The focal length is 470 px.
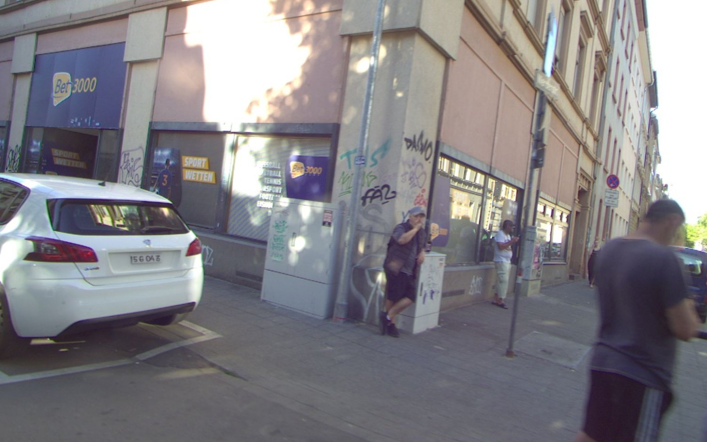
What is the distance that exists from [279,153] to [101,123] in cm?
543

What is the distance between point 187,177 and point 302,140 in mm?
2792

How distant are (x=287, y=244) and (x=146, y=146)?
4820 mm

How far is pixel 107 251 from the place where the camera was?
4012 millimetres

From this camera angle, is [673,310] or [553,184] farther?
[553,184]

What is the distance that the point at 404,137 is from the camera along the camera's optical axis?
20.6 feet

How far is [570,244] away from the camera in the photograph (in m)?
16.7

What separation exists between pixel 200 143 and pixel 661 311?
810cm

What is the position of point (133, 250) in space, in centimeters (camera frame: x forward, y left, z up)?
(416, 190, -24)

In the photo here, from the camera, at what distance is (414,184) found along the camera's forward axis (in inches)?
261

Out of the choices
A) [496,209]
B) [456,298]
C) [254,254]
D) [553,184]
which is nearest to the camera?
[254,254]

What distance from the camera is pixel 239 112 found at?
8104mm

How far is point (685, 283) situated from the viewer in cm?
204

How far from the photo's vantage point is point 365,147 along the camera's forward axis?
6.13 metres

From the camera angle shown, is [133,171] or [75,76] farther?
[75,76]

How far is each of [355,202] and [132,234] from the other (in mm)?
2788

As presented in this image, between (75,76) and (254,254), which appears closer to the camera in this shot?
(254,254)

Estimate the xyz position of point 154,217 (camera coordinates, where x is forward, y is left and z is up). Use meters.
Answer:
(4.63, 1.92, 0.03)

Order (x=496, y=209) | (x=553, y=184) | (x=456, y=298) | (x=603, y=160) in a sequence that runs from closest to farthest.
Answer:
(x=456, y=298)
(x=496, y=209)
(x=553, y=184)
(x=603, y=160)

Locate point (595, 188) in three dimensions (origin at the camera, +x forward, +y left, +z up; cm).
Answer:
(1970, -1056, 135)

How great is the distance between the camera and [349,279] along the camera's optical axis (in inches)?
245

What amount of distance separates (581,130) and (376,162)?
42.4 feet

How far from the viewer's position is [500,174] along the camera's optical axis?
9567 mm
